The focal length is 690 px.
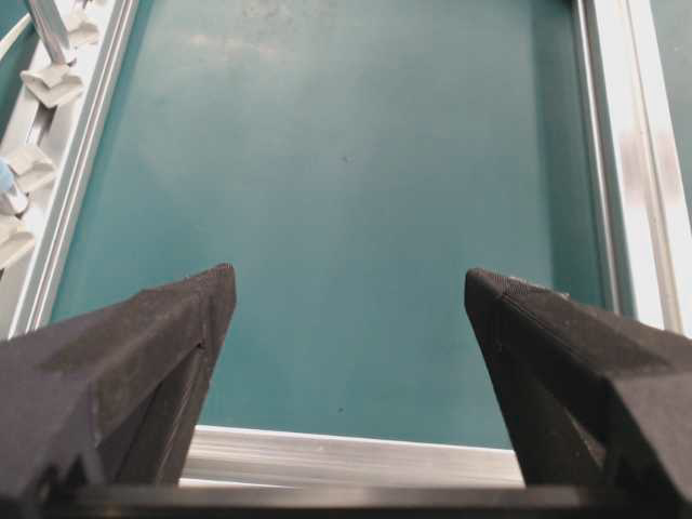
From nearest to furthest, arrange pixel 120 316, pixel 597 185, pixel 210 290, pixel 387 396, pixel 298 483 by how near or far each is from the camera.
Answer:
pixel 120 316 < pixel 210 290 < pixel 298 483 < pixel 387 396 < pixel 597 185

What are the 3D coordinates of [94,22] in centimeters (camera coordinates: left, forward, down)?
(11.5, 32.9, -11.2)

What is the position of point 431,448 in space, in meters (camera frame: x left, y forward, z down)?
(-0.035, 0.249, 0.070)

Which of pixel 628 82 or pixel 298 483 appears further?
pixel 628 82

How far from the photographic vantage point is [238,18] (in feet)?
1.244

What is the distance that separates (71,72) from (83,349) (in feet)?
0.777

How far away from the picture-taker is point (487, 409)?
28.6cm

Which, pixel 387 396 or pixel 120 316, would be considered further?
pixel 387 396

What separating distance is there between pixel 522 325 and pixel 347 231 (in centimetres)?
20.2

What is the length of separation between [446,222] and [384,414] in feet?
0.321

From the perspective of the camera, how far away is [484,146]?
0.348 metres

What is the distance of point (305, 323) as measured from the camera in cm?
30.0

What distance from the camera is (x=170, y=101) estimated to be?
0.351 meters

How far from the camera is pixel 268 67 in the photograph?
0.365 metres

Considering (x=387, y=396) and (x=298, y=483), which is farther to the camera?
(x=387, y=396)

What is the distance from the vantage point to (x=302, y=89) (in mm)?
359

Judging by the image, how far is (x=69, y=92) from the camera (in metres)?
0.309

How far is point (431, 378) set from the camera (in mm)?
291

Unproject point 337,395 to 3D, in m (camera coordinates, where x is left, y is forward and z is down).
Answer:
(-0.002, 0.286, 0.058)

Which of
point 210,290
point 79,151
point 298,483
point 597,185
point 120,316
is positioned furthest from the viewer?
point 597,185

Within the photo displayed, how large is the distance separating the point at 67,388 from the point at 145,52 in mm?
303

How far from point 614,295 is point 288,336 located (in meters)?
0.145

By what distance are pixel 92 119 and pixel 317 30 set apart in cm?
13.2
